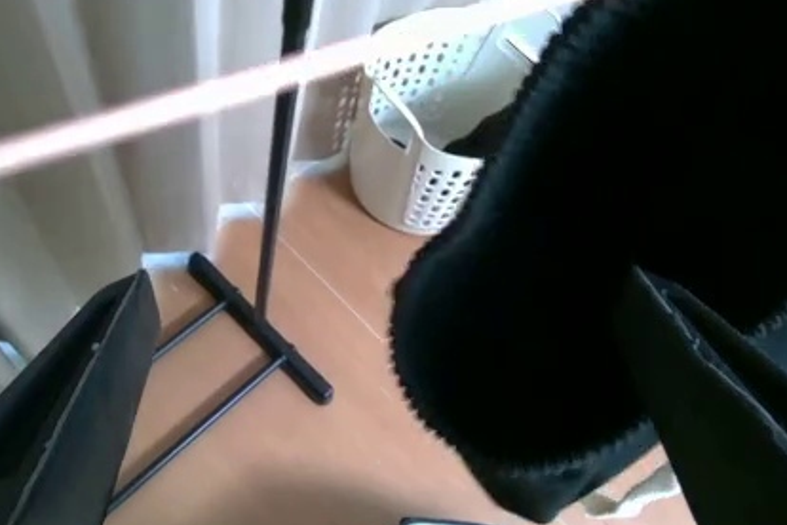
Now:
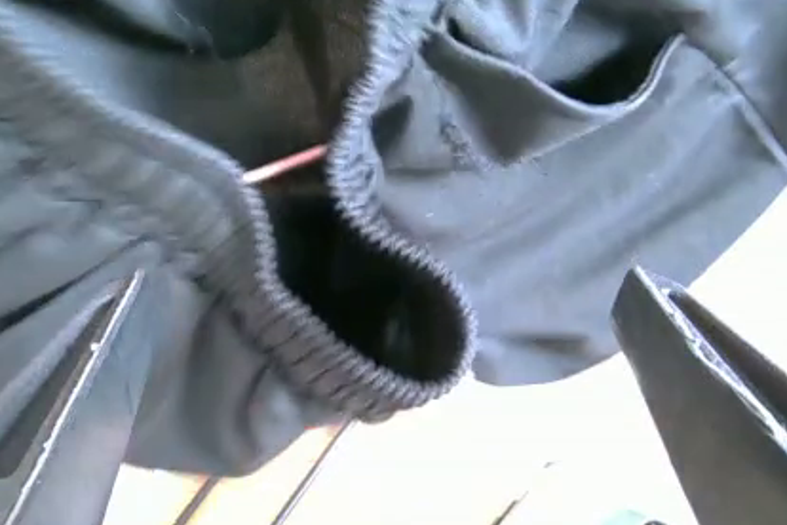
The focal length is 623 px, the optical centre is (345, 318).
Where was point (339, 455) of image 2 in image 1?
[173, 465]
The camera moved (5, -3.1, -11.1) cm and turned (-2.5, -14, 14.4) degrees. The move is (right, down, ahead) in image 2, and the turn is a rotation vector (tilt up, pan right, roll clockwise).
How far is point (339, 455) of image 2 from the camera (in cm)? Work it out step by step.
Same point in image 1: (173, 465)
Lens distortion: small
Corrected for the turn = (173, 465) rotated by (2.5, 14, -14.4) degrees = (365, 451)
Disparity in x = 365 - 339 = 26 px
Pixels from centre = 365 - 345 = 20 px
Depth = (focal length × move right - pixels from centre × move ahead) / disparity = (623 × 5 - 20 × (-11.1)) / 26 = (3115 - (-222)) / 26 = 3337 / 26 = 128.3 cm
